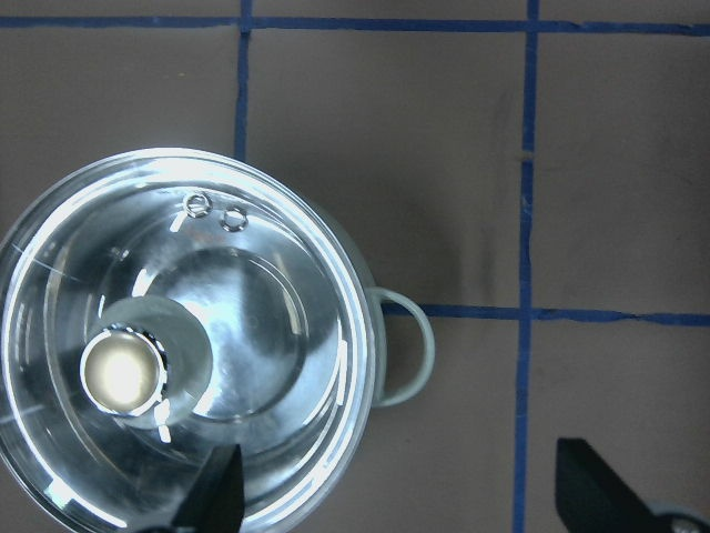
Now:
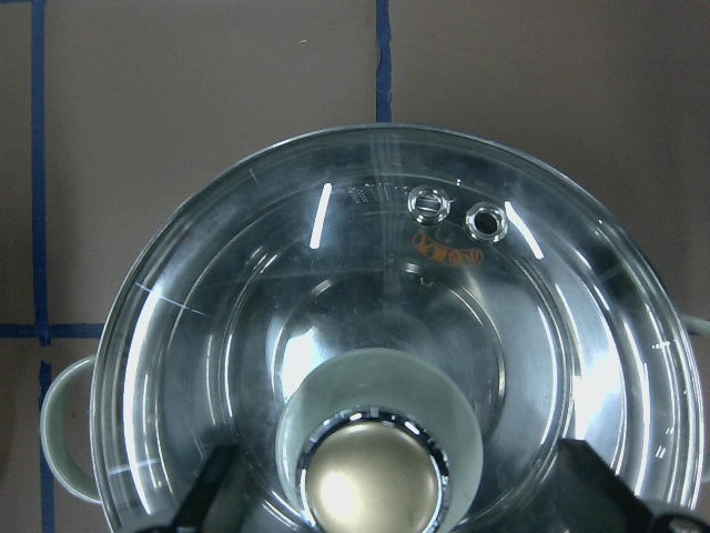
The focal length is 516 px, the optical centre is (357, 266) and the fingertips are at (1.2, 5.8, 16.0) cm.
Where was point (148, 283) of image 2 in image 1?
[21, 246]
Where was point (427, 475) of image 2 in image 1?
[156, 370]
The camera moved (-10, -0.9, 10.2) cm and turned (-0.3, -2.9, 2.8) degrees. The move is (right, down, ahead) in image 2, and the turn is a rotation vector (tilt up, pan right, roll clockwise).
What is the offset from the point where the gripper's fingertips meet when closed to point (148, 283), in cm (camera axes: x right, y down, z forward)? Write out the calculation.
Same point in image 1: (21, 246)
Lens distortion: small
Without the rotation = (21, 246) rotated by (0.3, 2.9, -2.8) degrees = (56, 259)
Disparity in x = 56 - 148 = -92 px
Pixels from centre = 56 - 357 = -301 px
Depth = (focal length · move right - pixels from centre · move ahead) / disparity = (516 · (-10) - (-301) · 10.2) / (-92) = (-5160 - (-3070.2)) / (-92) = -2089.8 / (-92) = 22.7 cm
Right of the camera = (x - centre x) · depth / focal length = (148 - 357) · 22.7 / 516 = -9.2 cm
Down from the camera = (y - centre y) · depth / focal length = (283 - 266) · 22.7 / 516 = 0.7 cm
Offset = (right, down, depth) - fingertips = (-9.2, 0.7, 22.7) - (1.2, 5.8, 16.0) = (-10.4, -5.1, 6.7) cm
Would the fingertips close on that exact spot? no
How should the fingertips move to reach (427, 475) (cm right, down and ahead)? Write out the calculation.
Same point in image 1: (156, 370)
Lens distortion: small
Without the rotation = (156, 370) rotated by (0.3, 2.9, -2.8) degrees = (191, 374)
Disparity in x = 191 - 427 = -236 px
Pixels from centre = 191 - 357 = -166 px
Depth = (focal length · move right - pixels from centre · move ahead) / disparity = (516 · (-10) - (-166) · 10.2) / (-236) = (-5160 - (-1693.2)) / (-236) = -3466.8 / (-236) = 14.7 cm
Right of the camera = (x - centre x) · depth / focal length = (427 - 357) · 14.7 / 516 = 2.0 cm
Down from the camera = (y - centre y) · depth / focal length = (475 - 266) · 14.7 / 516 = 6.0 cm
Offset = (right, down, depth) - fingertips = (2.0, 6.0, 14.7) - (1.2, 5.8, 16.0) = (0.8, 0.2, -1.3) cm
Would the fingertips close on that exact spot? yes
